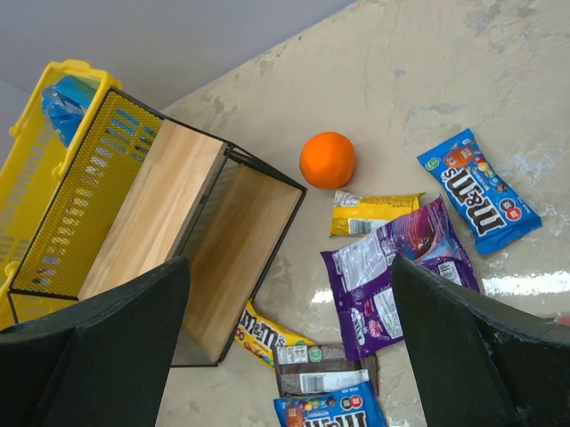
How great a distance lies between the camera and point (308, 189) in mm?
522

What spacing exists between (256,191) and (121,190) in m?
0.207

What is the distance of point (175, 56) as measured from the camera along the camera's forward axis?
0.708 m

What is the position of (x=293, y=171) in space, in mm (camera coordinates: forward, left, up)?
(549, -2, 75)

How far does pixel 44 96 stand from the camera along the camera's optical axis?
0.638 meters

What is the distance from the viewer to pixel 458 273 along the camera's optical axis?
0.338 metres

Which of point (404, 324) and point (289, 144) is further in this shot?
point (289, 144)

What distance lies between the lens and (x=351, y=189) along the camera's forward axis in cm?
48.0

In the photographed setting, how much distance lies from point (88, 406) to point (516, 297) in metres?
0.374

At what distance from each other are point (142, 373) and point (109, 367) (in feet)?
0.067

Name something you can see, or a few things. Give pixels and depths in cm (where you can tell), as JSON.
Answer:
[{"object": "brown bag", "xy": [316, 368], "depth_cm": 41.8}, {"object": "blue bag", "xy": [325, 412], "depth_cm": 38.9}, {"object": "purple bag", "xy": [392, 268]}, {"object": "yellow bag", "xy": [370, 214], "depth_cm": 42.6}]

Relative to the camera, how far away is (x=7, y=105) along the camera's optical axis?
2.547 ft

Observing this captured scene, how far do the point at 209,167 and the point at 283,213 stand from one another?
15.3cm

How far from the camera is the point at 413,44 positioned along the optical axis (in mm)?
488

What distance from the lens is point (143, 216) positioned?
0.450 metres

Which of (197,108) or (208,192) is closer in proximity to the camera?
(208,192)

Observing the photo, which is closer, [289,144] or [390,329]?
[390,329]

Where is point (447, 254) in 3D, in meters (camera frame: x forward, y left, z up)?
(0.345, -0.154, -0.035)
